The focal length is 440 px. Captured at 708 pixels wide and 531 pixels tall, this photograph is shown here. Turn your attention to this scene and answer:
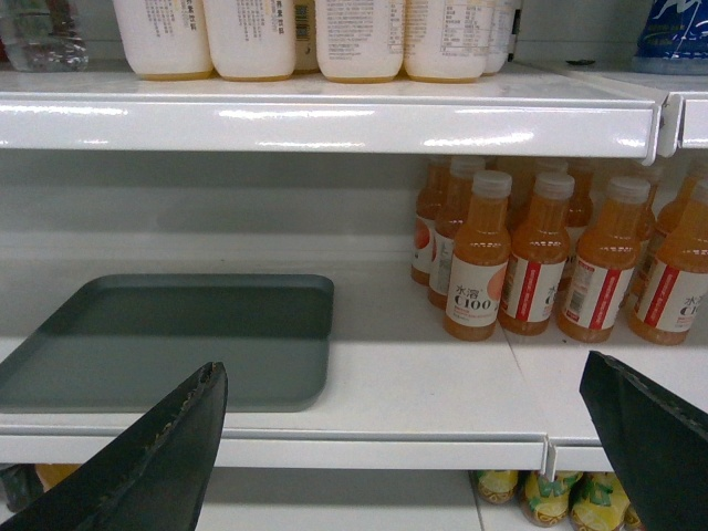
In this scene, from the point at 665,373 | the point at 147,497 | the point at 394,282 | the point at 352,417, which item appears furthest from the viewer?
the point at 394,282

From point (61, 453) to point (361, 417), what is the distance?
280 mm

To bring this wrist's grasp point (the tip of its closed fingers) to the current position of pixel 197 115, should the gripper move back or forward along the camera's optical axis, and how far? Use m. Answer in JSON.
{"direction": "forward", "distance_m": 0.162}

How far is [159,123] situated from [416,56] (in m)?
0.18

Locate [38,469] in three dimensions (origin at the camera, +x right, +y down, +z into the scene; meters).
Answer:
(-0.413, 0.249, 0.563)

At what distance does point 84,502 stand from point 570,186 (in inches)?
19.53

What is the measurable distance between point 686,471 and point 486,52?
1.031ft

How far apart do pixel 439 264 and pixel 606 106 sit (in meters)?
0.32

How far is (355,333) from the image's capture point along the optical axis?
0.54 meters

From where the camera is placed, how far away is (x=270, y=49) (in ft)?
1.05

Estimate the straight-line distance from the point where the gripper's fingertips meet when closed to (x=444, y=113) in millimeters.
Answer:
203

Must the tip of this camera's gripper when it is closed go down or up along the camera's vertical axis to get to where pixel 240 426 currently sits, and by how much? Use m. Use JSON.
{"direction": "down", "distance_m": 0.120}

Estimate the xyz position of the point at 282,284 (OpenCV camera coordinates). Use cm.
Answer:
(-11.4, 1.6, 63.0)

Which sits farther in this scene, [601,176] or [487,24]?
[601,176]

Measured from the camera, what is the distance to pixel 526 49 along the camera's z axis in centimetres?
57.4

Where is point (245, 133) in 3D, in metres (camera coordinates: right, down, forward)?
(-0.071, -0.084, 0.267)

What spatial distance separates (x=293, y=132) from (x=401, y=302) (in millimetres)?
370

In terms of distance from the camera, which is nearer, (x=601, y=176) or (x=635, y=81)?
(x=635, y=81)

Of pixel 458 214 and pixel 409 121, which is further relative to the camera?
pixel 458 214

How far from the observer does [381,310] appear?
0.59m

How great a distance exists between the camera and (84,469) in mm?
68

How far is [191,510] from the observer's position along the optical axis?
0.280 feet

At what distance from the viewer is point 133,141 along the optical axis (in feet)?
0.89

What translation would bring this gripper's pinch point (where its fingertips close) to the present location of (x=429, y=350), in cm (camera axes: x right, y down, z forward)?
(6.8, 6.6, 41.9)

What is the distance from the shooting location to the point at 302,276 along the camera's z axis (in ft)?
2.07

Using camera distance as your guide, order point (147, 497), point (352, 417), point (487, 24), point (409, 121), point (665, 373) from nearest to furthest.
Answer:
point (147, 497), point (409, 121), point (487, 24), point (352, 417), point (665, 373)

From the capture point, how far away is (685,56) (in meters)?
0.40
